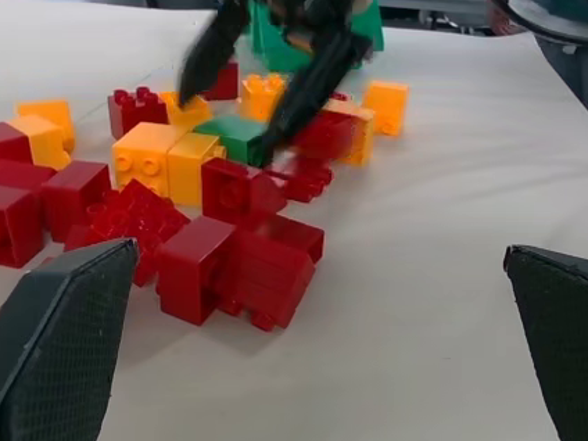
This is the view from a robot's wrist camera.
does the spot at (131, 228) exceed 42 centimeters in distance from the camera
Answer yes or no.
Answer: No.
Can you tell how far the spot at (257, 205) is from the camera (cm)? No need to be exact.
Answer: 26 centimeters.
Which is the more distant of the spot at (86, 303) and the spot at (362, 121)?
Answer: The spot at (362, 121).
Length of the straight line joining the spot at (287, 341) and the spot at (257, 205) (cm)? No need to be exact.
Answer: 7 centimeters.
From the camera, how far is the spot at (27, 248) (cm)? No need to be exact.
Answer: 24 centimeters.
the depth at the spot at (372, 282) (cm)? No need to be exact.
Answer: 25 centimeters.
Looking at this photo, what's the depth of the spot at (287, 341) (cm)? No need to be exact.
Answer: 21 centimeters.
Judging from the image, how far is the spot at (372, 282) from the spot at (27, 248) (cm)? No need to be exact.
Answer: 16 centimeters.
